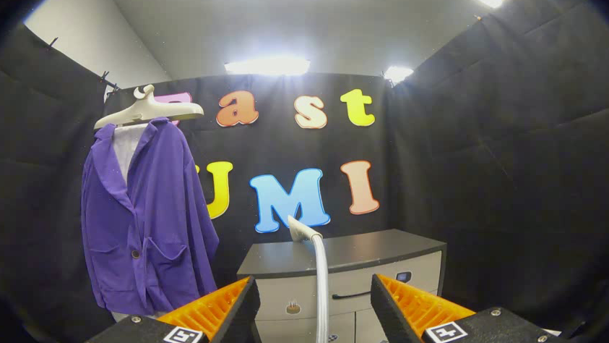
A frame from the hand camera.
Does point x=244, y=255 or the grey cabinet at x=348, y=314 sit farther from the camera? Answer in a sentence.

Of point x=244, y=255 and the grey cabinet at x=348, y=314, the one with the larger depth is point x=244, y=255.

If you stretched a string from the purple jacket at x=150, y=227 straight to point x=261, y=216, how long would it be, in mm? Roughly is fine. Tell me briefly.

The purple jacket at x=150, y=227 and point x=261, y=216 are 628 millimeters apart.

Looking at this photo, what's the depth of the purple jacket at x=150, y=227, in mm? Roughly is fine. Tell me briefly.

The depth of the purple jacket at x=150, y=227 is 445 millimeters.

